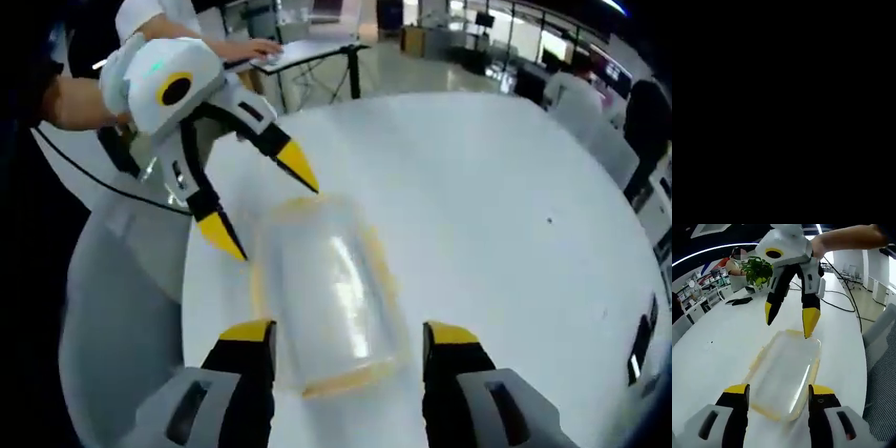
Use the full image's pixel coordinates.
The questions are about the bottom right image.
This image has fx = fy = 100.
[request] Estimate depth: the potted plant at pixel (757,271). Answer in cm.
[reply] 55.8cm.
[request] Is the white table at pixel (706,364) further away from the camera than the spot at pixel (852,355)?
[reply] Yes.
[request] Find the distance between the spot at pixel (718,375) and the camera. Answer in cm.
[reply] 23.7cm.
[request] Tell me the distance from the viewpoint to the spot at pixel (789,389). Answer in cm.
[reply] 19.2cm.
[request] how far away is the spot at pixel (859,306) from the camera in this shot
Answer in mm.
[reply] 1879mm.
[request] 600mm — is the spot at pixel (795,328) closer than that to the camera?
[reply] Yes.
